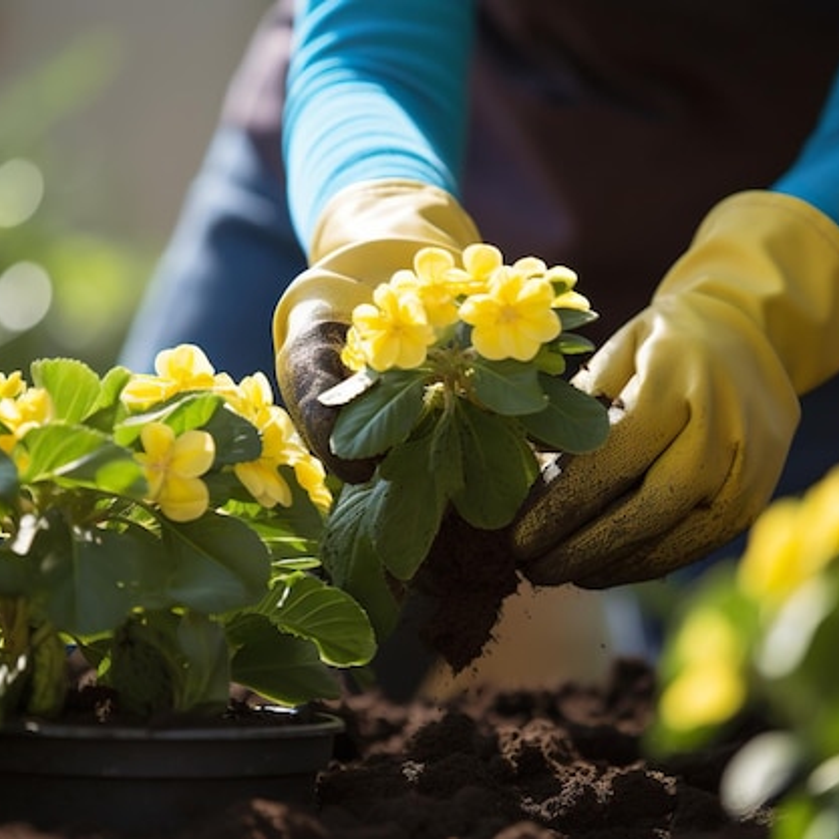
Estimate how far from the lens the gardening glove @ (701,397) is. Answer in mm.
982 millimetres.
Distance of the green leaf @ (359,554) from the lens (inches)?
37.8 inches.
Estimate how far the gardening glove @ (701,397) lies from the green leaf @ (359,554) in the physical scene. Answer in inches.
6.2 inches.
